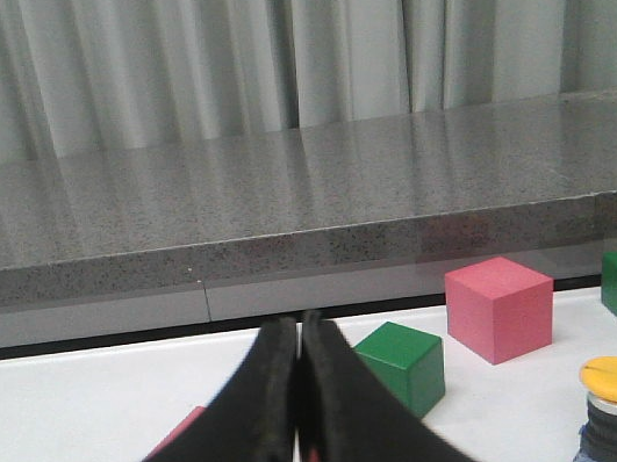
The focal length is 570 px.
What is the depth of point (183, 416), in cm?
45.2
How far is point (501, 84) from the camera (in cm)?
112.9
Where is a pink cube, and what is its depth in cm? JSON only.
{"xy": [499, 298], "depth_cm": 43.8}
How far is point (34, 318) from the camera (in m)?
0.570
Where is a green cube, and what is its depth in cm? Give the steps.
Location: (403, 355)
Edge pixels: (380, 326), (443, 394)
Apparent size = sqrt((443 - 380)**2 + (394 - 326)**2) = 93 px
True size ~ 6.6 cm
Distance = focal length * true size / apparent size = 570 * 6.6 / 93 = 40.5 cm
